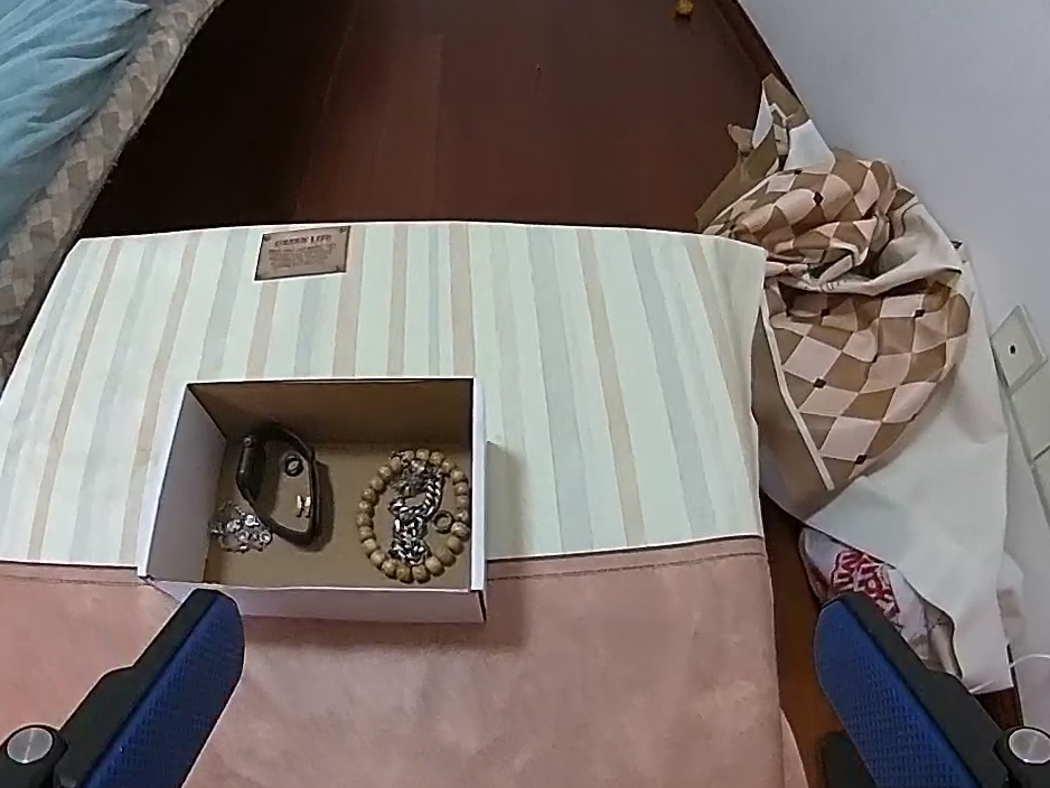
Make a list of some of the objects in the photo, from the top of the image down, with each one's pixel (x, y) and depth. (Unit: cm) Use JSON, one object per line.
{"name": "white paper", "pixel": [808, 149], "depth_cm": 93.4}
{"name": "brown checkered blanket", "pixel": [868, 311], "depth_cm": 77.7}
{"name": "white cardboard box", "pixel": [353, 427], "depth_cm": 40.9}
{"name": "wooden bead bracelet", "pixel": [427, 494], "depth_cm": 40.8}

